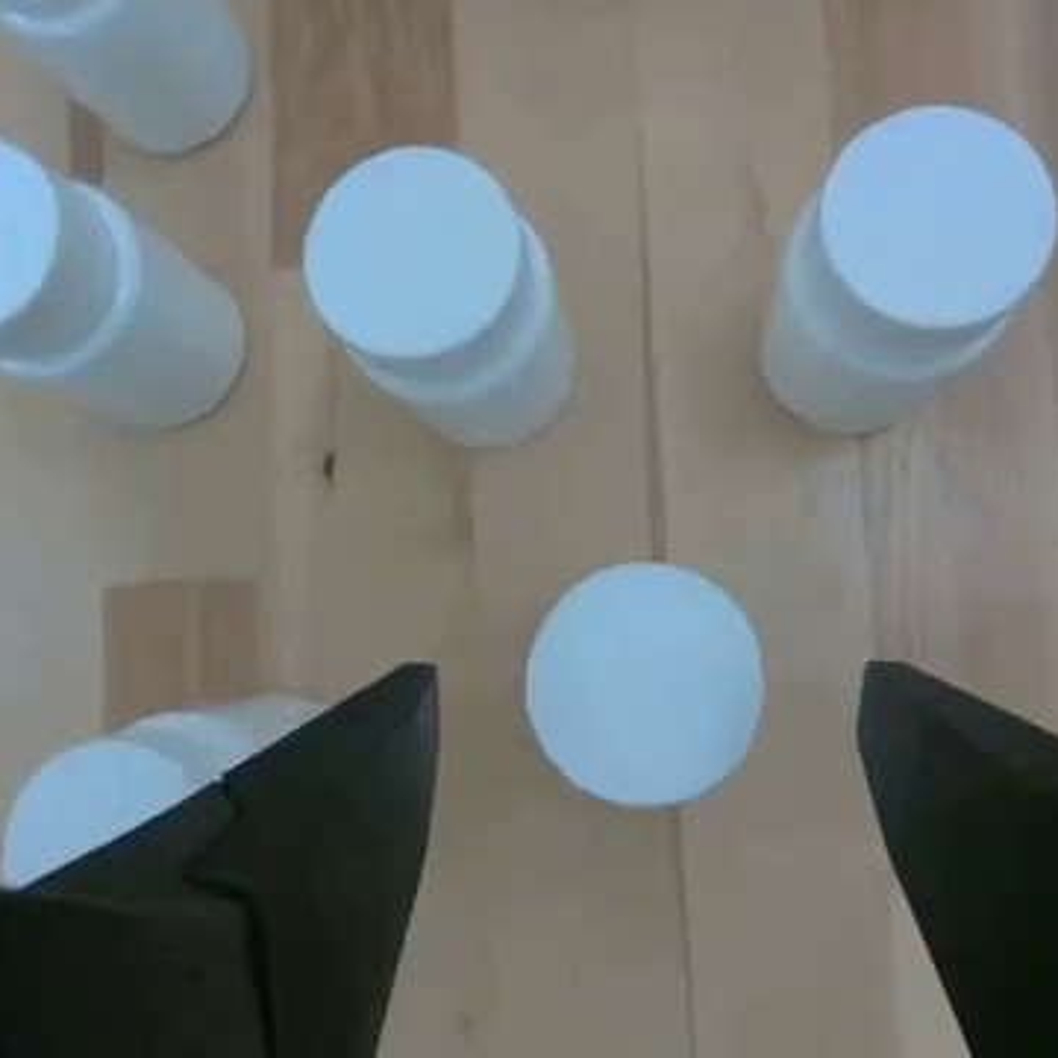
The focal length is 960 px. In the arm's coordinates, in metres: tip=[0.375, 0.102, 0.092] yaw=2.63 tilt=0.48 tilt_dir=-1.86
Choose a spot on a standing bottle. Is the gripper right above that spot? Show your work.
Standing bottle: at (642, 683)
Where the gripper would land: (657, 683)
Offset right in the picture: about -0.002 m
Offset up in the picture: about 0.000 m
Picture right, in the arm's axes = (cos(yaw), sin(yaw)) = (cos(2.63), sin(2.63)) = (-0.872, 0.490)
Picture up, in the arm's axes = (-sin(yaw), cos(yaw)) = (-0.490, -0.872)
Move = offset right * picture right + offset up * picture up = -0.002 * (-0.872, 0.490) + 0.000 * (-0.490, -0.872) = (0.002, -0.001) m
Goal = tip + move = (0.375, 0.102) + (0.002, -0.001) = (0.377, 0.101) m
Distance to move = sqrt(0.002^2 + (-0.001)^2) = 0.002 m
Lined up (within 0.02 m)? 0.002 < 0.02, so yes
